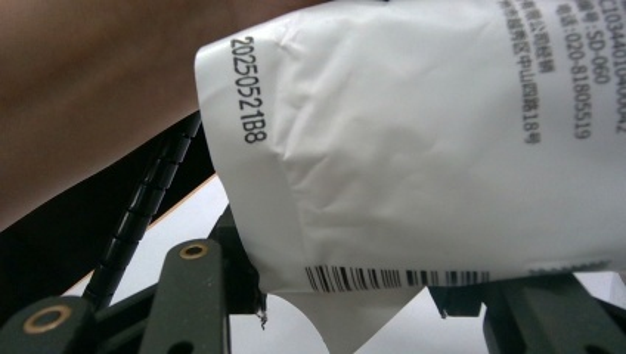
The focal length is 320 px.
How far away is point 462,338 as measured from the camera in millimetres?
181

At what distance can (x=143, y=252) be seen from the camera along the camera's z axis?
363 millimetres

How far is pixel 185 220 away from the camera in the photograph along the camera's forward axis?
40.0 centimetres

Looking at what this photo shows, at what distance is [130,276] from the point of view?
1.100 feet

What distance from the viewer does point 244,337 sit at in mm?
226

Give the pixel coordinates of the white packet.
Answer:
(412, 148)

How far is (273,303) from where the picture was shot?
0.802 ft
